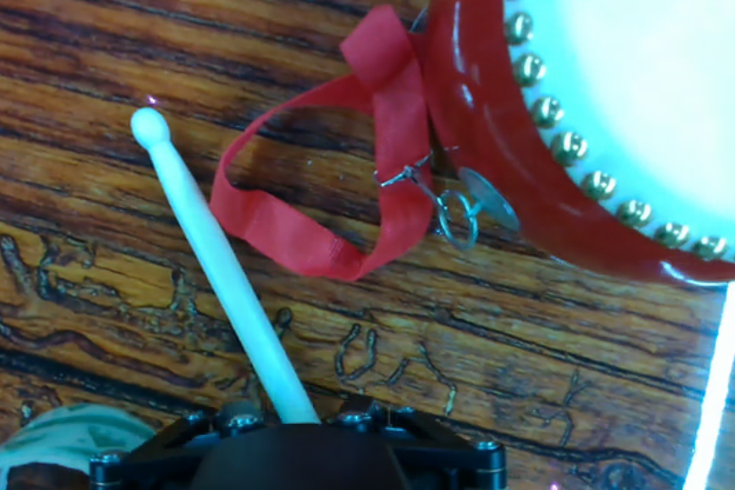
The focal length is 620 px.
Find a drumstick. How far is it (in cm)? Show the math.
Pixel: (203, 229)
Edge pixels: (207, 277), (237, 261)
Apparent size = √((237 − 207)² + (277 − 261)²) = 34 px
True size ≈ 1.5 cm
Distance = focal length × true size ÷ apparent size = 620 × 1.5 ÷ 34 = 27.4 cm
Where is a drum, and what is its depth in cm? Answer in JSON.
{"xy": [582, 98], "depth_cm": 17.9}
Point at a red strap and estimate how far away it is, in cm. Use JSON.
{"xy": [381, 90], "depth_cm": 26.1}
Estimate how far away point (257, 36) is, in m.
0.285
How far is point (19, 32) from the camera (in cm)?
28.0
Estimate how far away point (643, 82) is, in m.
0.176
